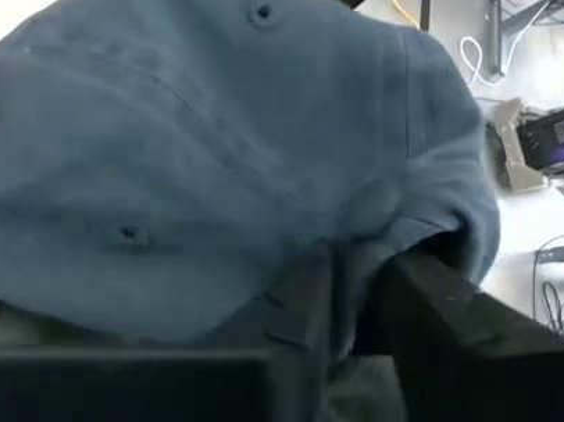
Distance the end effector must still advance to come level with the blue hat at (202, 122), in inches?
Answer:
0.6 inches.
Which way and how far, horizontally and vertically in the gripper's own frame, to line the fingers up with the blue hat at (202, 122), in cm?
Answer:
Left by 3.7 centimetres and up by 2.8 centimetres.
